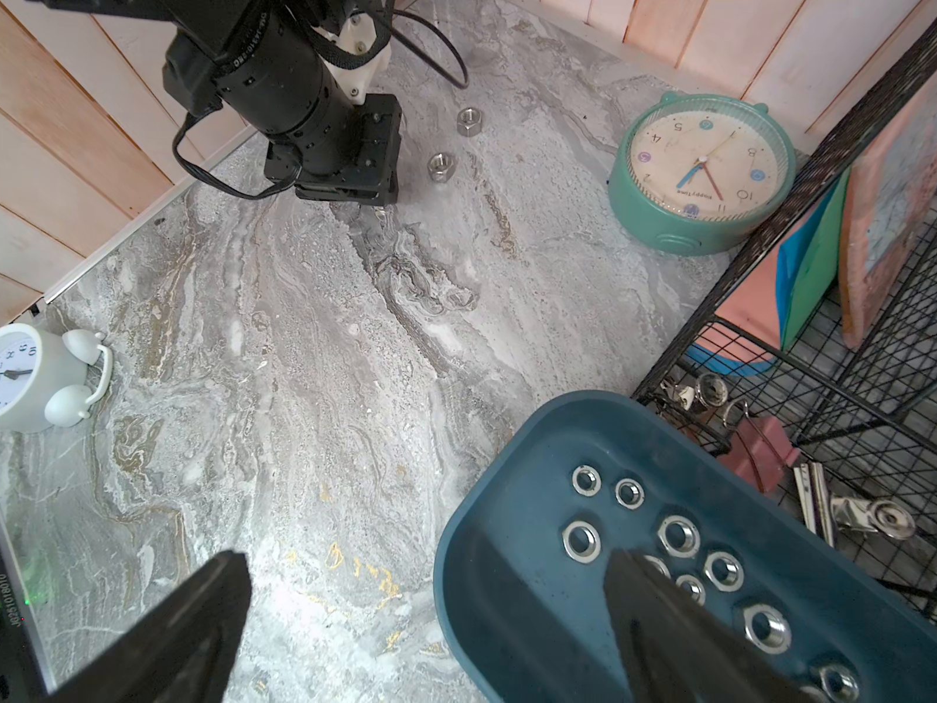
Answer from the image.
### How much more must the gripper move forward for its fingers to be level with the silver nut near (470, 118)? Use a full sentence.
The forward distance from the fingertips along the tool axis to the silver nut near (470, 118) is 40.5 cm.

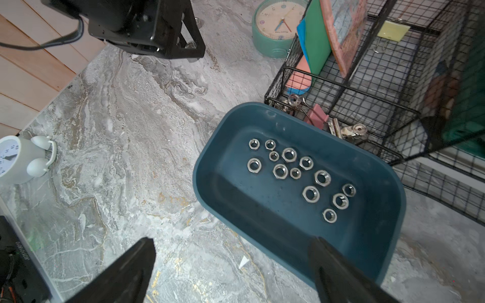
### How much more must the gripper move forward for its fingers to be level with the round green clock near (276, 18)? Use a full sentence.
The forward distance from the fingertips along the tool axis to the round green clock near (276, 18) is 37.0 cm.

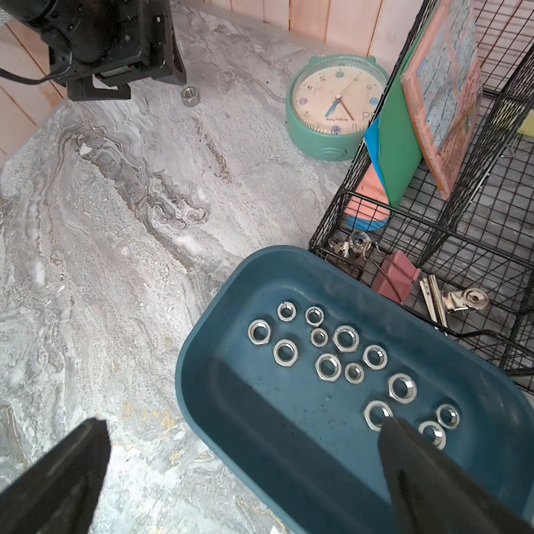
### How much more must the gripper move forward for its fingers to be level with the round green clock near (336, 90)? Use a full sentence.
The forward distance from the fingertips along the tool axis to the round green clock near (336, 90) is 35.6 cm.

